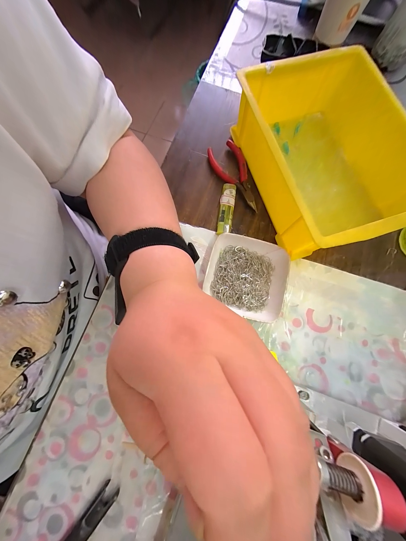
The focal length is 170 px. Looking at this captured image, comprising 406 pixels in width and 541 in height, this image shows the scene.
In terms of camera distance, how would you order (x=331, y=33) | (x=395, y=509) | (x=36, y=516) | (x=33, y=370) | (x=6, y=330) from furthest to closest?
1. (x=331, y=33)
2. (x=36, y=516)
3. (x=33, y=370)
4. (x=6, y=330)
5. (x=395, y=509)

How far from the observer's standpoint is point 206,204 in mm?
256

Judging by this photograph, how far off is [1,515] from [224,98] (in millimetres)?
602

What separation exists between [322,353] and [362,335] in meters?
0.059

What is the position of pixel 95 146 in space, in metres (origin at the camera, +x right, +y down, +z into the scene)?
(-0.098, -0.113, 0.158)

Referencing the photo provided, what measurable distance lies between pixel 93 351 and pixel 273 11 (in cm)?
68.6

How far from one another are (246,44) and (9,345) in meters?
0.576

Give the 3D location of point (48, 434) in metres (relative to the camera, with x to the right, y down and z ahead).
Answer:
(-0.170, 0.180, 0.190)

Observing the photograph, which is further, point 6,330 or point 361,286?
point 361,286

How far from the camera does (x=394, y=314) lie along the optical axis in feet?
0.747

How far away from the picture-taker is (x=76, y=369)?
205 mm

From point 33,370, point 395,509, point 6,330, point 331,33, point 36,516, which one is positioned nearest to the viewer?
point 395,509

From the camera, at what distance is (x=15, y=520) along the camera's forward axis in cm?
17.6

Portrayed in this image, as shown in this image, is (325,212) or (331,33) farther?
(331,33)

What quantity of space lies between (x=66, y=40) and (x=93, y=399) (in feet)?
1.078

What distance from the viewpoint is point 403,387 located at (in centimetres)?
20.6

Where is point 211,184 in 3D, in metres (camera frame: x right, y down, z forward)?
(0.013, -0.132, 0.266)

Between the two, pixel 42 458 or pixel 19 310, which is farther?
pixel 42 458

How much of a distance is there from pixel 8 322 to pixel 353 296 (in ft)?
1.181

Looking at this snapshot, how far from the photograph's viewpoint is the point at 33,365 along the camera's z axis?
15.5cm

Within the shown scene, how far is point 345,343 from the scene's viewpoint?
8.62 inches

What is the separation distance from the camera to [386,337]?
0.221 m

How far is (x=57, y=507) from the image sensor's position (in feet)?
0.588
